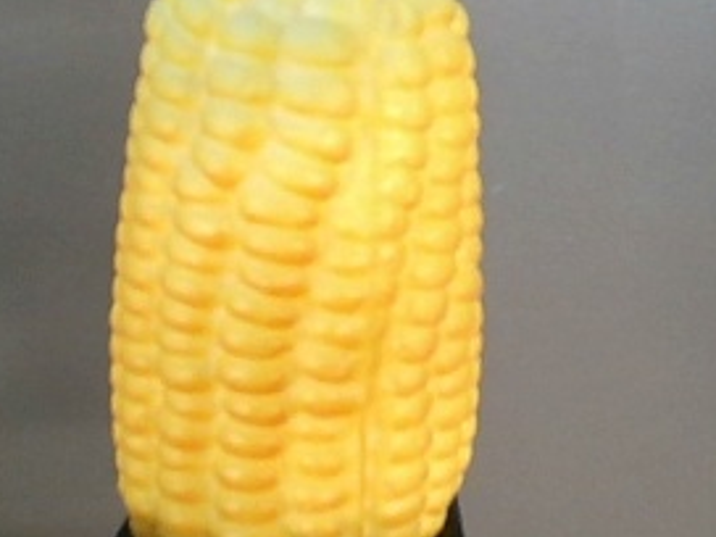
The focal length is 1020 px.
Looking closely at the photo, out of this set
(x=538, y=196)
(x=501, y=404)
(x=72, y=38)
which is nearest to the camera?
(x=72, y=38)

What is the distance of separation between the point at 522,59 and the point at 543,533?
0.626 ft

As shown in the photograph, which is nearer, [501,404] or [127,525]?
[127,525]

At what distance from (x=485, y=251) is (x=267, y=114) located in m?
0.28

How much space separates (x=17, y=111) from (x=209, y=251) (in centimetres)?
27.8

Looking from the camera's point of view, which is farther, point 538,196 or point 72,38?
point 538,196

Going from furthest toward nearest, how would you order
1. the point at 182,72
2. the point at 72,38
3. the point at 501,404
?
the point at 501,404
the point at 72,38
the point at 182,72

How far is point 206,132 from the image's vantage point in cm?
10.0

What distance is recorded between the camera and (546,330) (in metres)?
0.39

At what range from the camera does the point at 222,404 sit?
0.361 ft

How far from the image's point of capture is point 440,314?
0.369ft

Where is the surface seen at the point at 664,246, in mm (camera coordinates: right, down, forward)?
(114, -9, 378)

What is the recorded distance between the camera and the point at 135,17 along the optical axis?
34.4 cm

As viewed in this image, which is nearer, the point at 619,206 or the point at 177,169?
the point at 177,169

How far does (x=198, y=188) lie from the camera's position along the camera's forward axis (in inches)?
4.01

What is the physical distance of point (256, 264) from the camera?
103 mm

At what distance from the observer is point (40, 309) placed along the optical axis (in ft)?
1.25

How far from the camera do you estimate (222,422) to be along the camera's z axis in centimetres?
11.1

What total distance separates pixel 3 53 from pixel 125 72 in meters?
0.04

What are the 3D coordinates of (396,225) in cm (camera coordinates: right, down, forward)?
(0.4, -0.5, 10.4)

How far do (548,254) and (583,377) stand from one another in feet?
0.17

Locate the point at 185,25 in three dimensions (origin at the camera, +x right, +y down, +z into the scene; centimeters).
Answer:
(-1.7, -2.5, 10.0)
